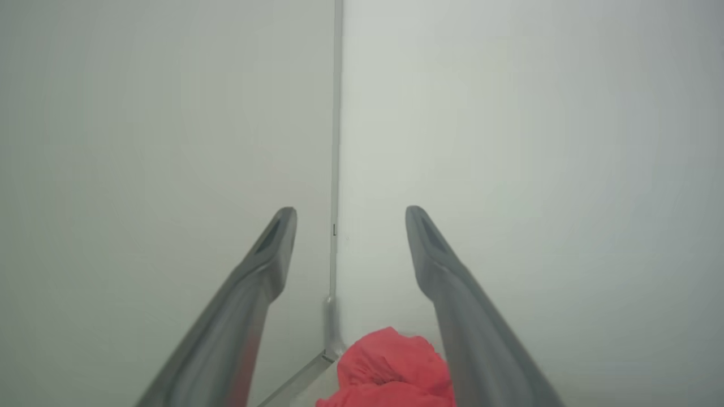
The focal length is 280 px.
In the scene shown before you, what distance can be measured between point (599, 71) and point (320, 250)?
0.723 metres

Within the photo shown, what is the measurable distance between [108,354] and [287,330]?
1.398 ft

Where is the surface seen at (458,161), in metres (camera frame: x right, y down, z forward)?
(0.224, -0.074, 0.630)

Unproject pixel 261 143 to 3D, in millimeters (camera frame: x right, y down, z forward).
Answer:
(-204, -106, 573)

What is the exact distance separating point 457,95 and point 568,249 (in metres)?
0.388

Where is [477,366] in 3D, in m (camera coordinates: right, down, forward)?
(0.024, 0.035, 0.055)

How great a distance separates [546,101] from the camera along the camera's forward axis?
51.2cm

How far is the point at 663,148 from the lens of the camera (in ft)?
1.330

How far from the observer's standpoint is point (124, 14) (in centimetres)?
33.0

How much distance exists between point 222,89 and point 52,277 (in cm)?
35.3

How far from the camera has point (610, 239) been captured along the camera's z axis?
47.2 cm

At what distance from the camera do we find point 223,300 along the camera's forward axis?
0.222 ft

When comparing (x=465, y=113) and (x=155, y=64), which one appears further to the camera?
(x=465, y=113)

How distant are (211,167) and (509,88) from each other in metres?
0.589

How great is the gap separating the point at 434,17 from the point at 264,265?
682 millimetres

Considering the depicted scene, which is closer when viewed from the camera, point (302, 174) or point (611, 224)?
point (611, 224)

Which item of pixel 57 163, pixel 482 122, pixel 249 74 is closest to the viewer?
pixel 57 163

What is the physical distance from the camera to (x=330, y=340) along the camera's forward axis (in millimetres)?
915

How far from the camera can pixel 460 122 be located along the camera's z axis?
2.016ft

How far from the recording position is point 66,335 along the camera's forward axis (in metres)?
0.330

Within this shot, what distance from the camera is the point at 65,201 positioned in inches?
12.34

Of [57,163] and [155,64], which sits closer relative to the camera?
[57,163]

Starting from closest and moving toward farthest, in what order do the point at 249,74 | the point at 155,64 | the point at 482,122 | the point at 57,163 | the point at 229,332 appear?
the point at 229,332
the point at 57,163
the point at 155,64
the point at 249,74
the point at 482,122
